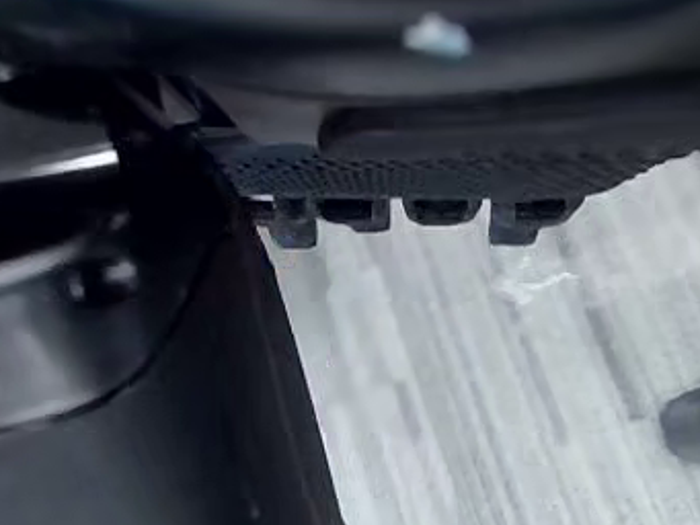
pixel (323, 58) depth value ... 5.1 cm
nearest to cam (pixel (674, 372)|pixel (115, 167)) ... pixel (115, 167)
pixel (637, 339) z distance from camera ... 56.4 cm
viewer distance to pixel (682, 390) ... 53.9 cm
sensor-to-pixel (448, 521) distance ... 59.9 cm
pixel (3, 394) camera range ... 4.4 cm
